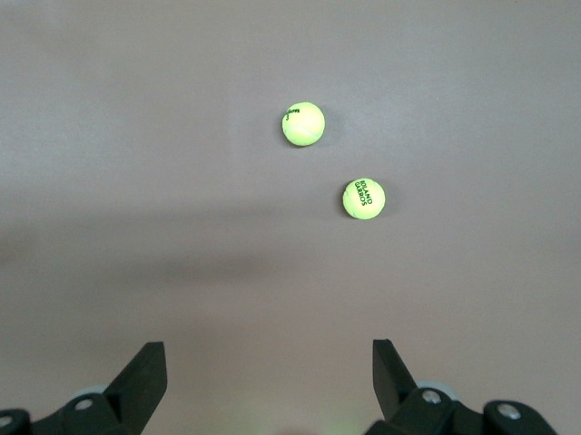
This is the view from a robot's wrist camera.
Prompt: What does the tennis ball at column 303, row 121 measure across?
Response: 6.5 cm

Prompt: What's the distance to the tennis ball at column 303, row 121 from the camera position?
Response: 53.6 cm

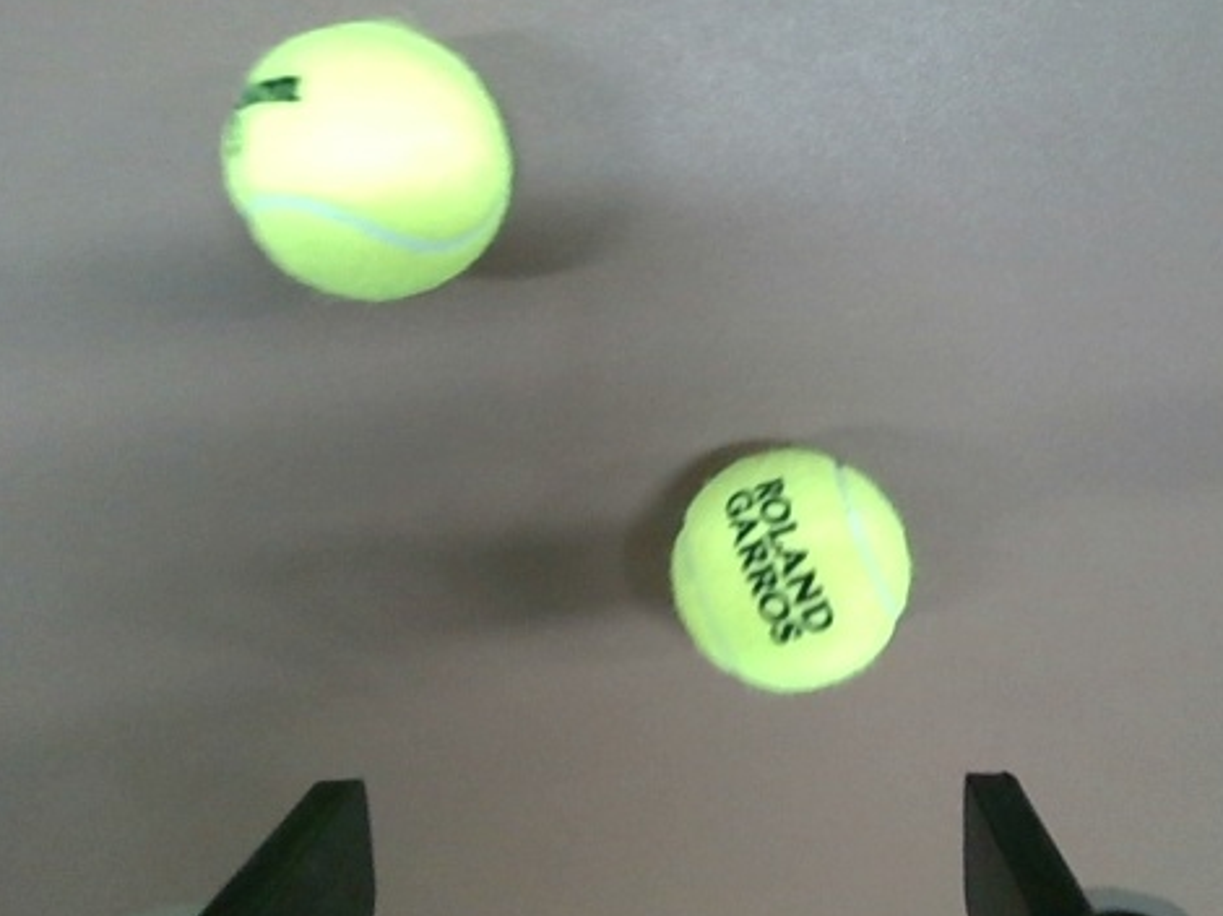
Prompt: What's the distance to the tennis ball at column 368, row 165 from the camera position?
Response: 23.0 cm

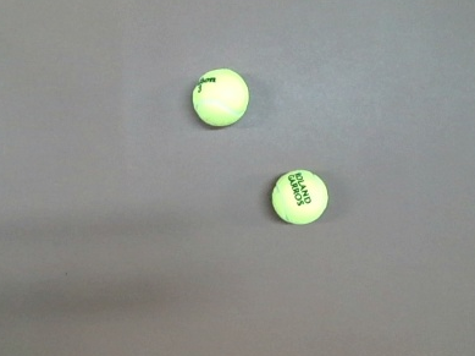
Prompt: What's the distance to the tennis ball at column 220, row 94 from the camera position?
Response: 54.8 cm

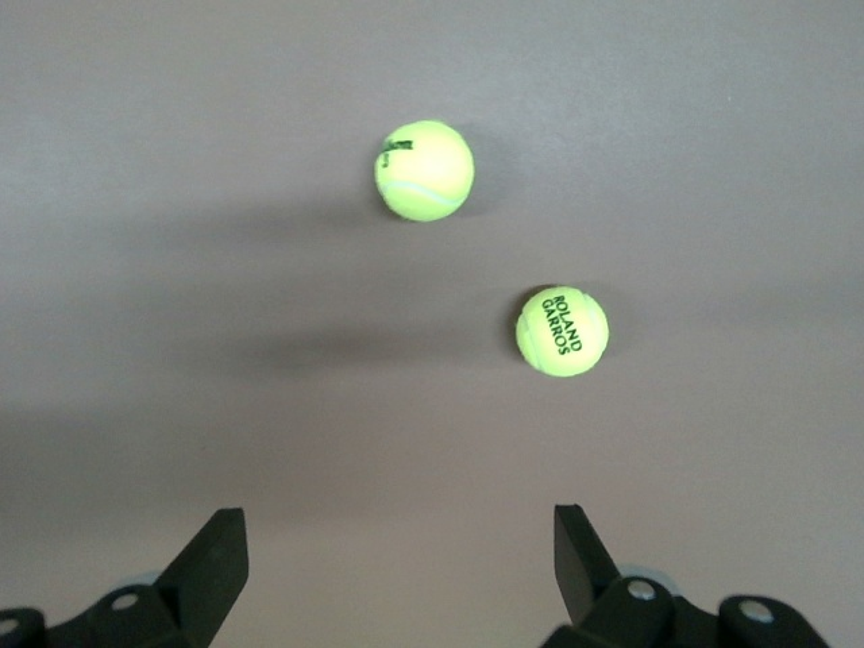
Prompt: What's the distance to the tennis ball at column 424, row 165 from the camera position?
Response: 33.7 cm

